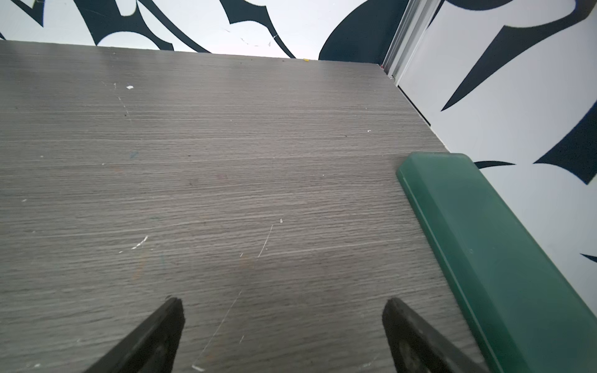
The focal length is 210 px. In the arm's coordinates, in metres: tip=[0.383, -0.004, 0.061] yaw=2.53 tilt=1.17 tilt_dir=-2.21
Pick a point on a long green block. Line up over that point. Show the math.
Long green block: at (531, 321)
Where the gripper would land: (276, 328)
Gap right in the image ~ 0.157 m
Gap up in the image ~ 0.001 m
Image right, in the arm's axes = (cos(yaw), sin(yaw)) = (cos(2.53), sin(2.53)) = (-0.819, 0.574)
Image up, in the arm's axes = (-sin(yaw), cos(yaw)) = (-0.574, -0.819)
Move = gap right * image right + gap up * image up = 0.157 * (-0.819, 0.574) + 0.001 * (-0.574, -0.819) = (-0.129, 0.089) m
Target = tip + move = (0.383, -0.004) + (-0.129, 0.089) = (0.254, 0.085) m
Distance to move = sqrt((-0.129)**2 + 0.089**2) = 0.157 m
Lined up to begin with (within 0.02 m)? 0.157 >= 0.02, so no
